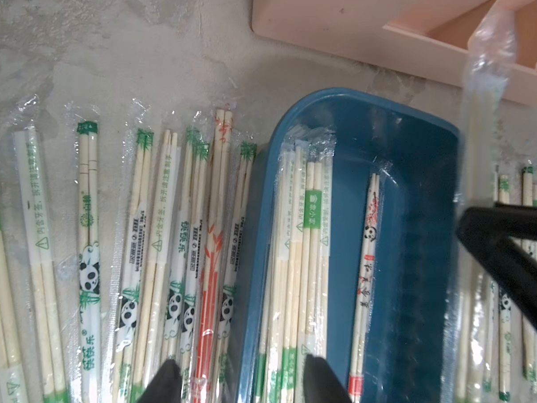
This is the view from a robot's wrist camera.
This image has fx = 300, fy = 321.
- the peach organizer located at (390,7) alignment move from the gripper's centerline: right: 8.8 cm and up: 10.8 cm
- axial distance tip to the peach organizer located at (390,7): 15.1 cm
